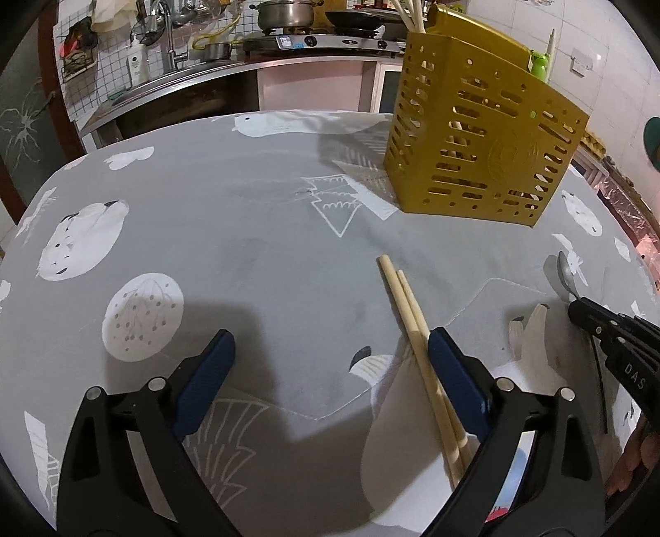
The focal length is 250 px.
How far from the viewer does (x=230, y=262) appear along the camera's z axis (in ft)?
0.47

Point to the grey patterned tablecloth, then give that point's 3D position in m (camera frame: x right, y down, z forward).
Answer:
(256, 231), at (-0.047, -0.020, 0.158)

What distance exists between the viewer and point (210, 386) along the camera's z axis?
81 mm

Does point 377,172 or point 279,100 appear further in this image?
point 279,100

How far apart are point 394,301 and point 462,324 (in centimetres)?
4.3

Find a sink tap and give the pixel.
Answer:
(169,37)

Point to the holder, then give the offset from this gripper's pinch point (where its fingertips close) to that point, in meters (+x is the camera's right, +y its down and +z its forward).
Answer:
(474,136), offset (0.094, -0.117, 0.001)

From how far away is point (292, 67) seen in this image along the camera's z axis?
29.35 inches

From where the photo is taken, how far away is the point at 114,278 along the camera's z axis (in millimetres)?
126

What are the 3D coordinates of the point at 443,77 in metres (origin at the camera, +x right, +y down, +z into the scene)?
(0.063, -0.103, 0.103)

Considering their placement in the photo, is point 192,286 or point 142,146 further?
point 142,146

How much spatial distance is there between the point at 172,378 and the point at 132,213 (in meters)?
0.17

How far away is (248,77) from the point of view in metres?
0.69

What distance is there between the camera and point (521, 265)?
0.16m

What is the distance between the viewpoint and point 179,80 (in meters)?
0.53

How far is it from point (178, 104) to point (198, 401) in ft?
3.03

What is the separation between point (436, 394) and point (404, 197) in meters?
0.13

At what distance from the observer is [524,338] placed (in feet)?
0.40

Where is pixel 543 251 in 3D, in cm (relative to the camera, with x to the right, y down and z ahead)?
(19.4, -1.1, 17.1)
